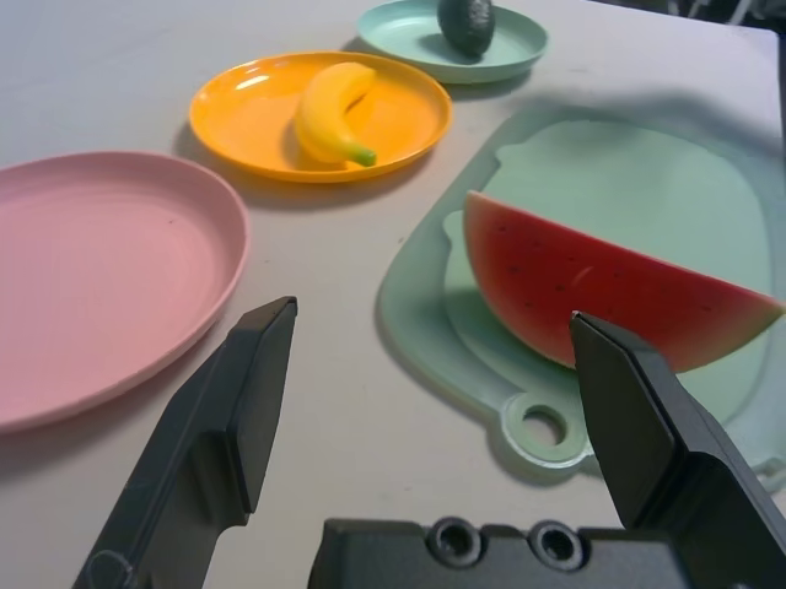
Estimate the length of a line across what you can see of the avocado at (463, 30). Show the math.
Physical size: about 5.5 cm
Edges: (441, 30), (494, 30)
Size in pixels = 494 - 441 = 53 px
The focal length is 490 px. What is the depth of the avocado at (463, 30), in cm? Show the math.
Distance from the camera = focal length * physical size / size in pixels = 490 * 5.5 / 53 = 50.8 cm
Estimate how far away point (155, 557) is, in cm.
6.5
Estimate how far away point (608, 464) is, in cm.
10.2
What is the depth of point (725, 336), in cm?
18.5
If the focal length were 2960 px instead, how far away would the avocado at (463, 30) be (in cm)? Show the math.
Distance from the camera = focal length * physical size / size in pixels = 2960 * 5.5 / 53 = 307.2 cm
